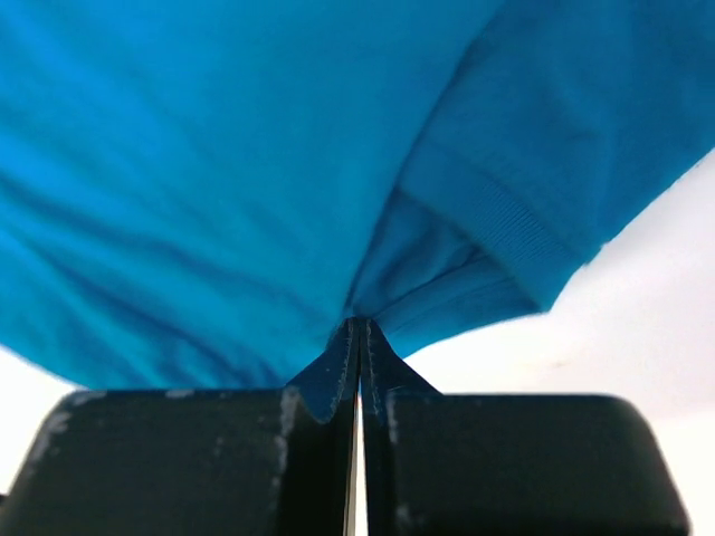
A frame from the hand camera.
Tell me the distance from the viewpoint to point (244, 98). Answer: 10.8 cm.
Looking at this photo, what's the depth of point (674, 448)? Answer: I'd estimate 16.6 cm.
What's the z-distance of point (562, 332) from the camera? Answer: Around 14.4 cm.
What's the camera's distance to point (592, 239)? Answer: 12.0 cm, roughly.
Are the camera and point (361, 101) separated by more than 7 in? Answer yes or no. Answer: no
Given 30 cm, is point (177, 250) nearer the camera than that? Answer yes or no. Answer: yes
